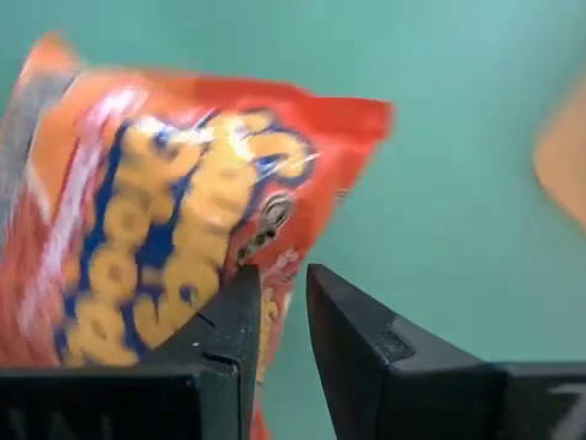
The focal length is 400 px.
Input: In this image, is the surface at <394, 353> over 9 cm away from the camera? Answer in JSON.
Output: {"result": false}
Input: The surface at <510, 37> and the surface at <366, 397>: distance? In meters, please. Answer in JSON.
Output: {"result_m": 0.203}
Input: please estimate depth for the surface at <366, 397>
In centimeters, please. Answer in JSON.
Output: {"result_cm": 7.0}
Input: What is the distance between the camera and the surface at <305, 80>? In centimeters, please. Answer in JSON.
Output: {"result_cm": 17.3}
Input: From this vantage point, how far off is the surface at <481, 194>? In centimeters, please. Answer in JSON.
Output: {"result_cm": 18.7}
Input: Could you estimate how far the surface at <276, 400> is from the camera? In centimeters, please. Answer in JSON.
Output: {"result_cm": 15.0}
